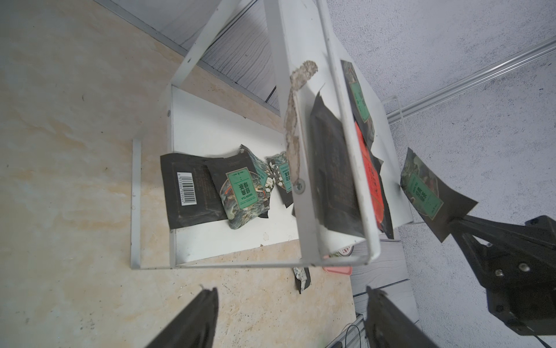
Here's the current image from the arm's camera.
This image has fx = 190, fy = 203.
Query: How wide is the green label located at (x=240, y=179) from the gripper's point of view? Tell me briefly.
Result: Looks like 3.1 centimetres.
